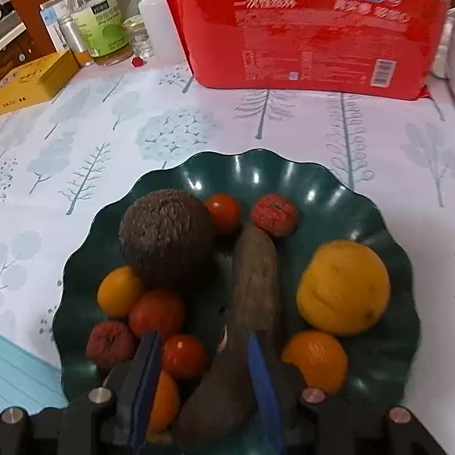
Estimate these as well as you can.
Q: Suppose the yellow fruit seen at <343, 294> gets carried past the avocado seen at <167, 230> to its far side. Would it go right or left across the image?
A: left
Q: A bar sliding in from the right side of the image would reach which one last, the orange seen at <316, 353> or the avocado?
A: the avocado
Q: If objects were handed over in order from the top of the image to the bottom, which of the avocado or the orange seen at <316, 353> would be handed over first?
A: the avocado
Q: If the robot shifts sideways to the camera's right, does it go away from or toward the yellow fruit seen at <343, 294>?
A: toward
